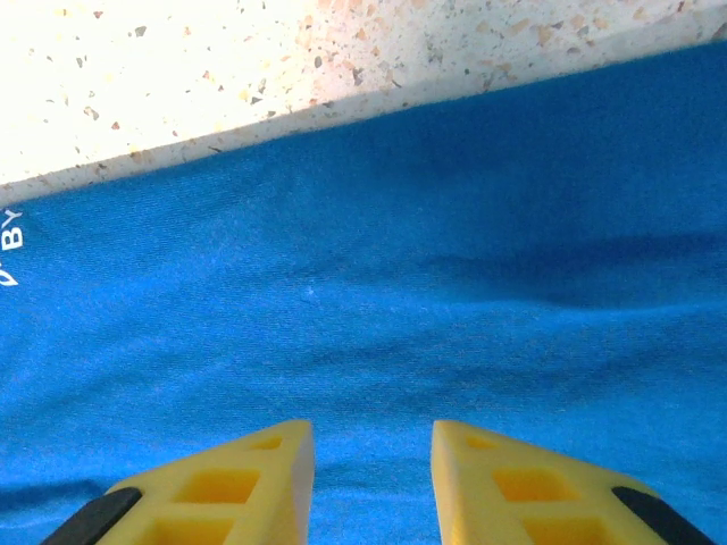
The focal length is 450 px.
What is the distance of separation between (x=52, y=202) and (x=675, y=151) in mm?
159

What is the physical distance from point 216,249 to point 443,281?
64 mm

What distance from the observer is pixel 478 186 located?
0.341ft

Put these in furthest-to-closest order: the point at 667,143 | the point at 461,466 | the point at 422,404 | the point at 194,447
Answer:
the point at 194,447 → the point at 422,404 → the point at 667,143 → the point at 461,466

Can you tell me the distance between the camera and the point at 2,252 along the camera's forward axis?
0.449ft

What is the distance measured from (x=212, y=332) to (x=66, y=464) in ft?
0.327

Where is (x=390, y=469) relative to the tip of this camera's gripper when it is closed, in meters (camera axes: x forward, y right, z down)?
(0.056, 0.007, 0.030)

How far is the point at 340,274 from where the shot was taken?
12.0cm

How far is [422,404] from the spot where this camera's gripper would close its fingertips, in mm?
43

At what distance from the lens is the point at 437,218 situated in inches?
4.28

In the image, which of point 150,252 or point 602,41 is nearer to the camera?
point 602,41

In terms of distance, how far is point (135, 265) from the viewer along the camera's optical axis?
0.133m

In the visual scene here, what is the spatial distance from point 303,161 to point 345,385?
0.222 ft

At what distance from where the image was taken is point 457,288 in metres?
0.115

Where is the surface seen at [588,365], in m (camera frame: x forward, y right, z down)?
(0.116, 0.059, 0.023)

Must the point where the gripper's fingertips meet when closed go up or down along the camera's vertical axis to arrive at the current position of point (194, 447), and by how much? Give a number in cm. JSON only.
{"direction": "down", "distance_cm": 2.7}

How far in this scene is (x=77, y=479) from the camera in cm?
18.1

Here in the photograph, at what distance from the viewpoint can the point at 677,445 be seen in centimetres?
12.0

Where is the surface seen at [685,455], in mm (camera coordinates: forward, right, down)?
(121, 88, 49)

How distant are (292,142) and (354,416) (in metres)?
0.084

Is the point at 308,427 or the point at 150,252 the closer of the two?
the point at 308,427

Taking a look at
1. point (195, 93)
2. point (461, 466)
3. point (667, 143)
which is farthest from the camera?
point (195, 93)

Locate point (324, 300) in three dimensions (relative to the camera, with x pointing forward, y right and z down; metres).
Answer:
(0.125, -0.011, 0.007)

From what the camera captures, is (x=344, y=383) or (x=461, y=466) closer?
(x=461, y=466)

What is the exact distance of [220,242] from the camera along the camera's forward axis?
124mm

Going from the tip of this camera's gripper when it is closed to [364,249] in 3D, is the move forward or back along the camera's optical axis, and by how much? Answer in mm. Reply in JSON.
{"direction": "forward", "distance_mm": 23}

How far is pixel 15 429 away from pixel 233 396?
4.08 inches
